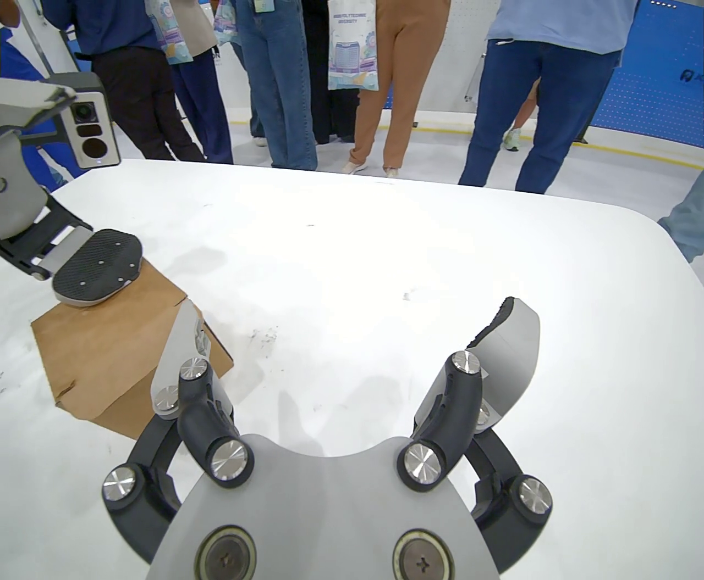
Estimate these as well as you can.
Q: Range to pixel column 380, row 87?
A: 121.1 centimeters.
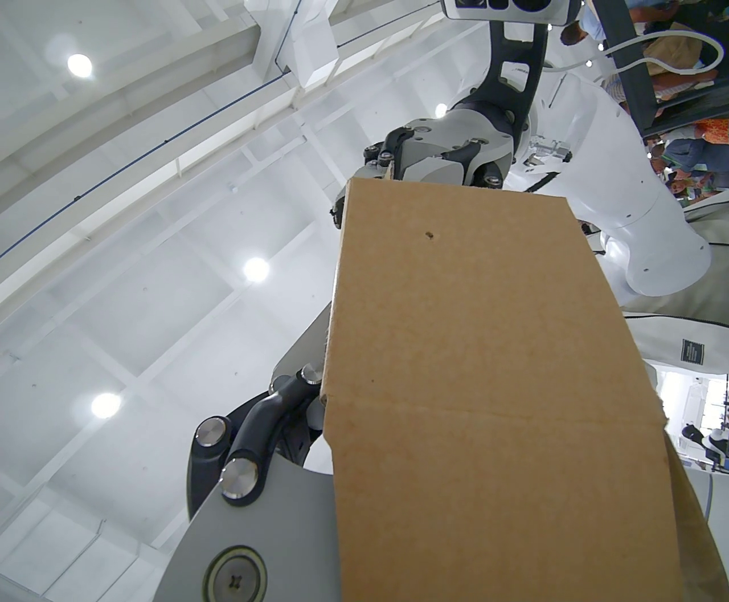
Q: Range to pixel column 214, row 397?
A: 352.7 centimeters.
